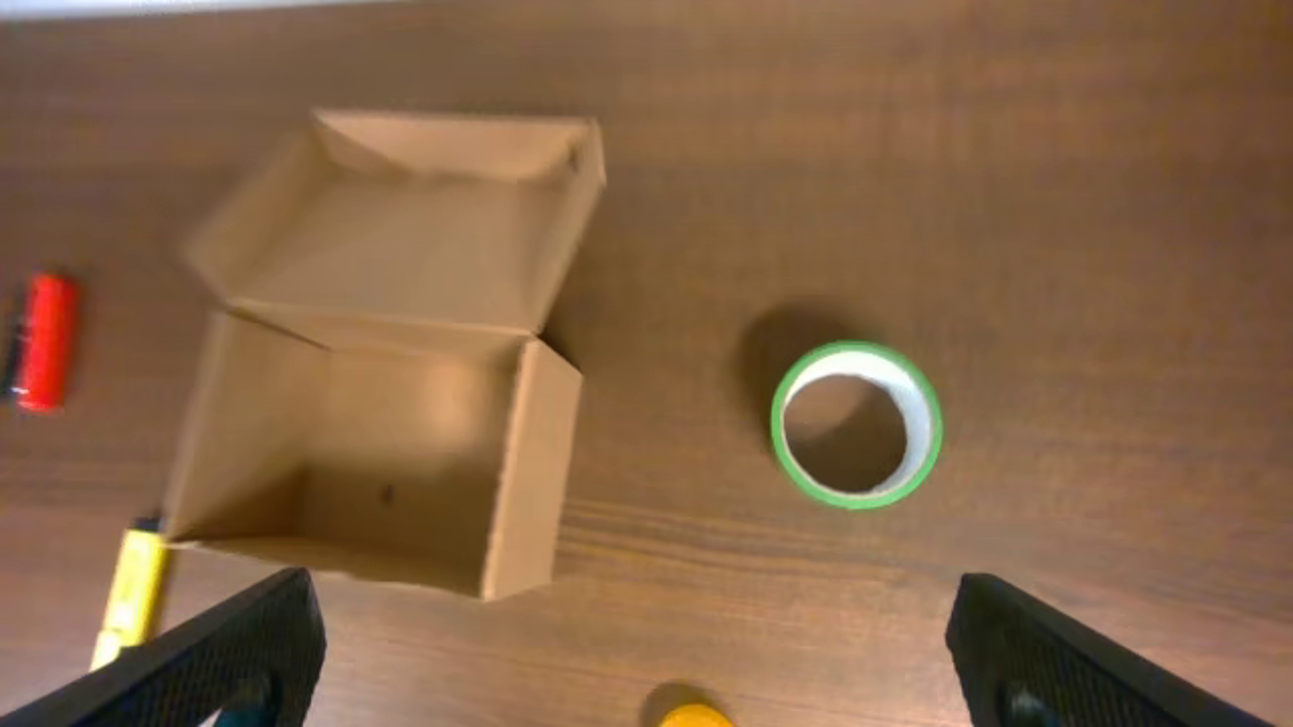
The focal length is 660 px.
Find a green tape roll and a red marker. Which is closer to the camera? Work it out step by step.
Green tape roll: pixel (859, 360), depth ≈ 37.2 cm
Red marker: pixel (51, 299), depth ≈ 50.0 cm
Comparison: 37.2 < 50.0
Closer: green tape roll
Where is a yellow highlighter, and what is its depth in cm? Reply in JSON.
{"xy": [142, 562], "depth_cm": 45.1}
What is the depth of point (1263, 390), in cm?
36.9
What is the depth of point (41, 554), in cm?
47.4
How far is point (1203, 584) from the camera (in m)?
0.35
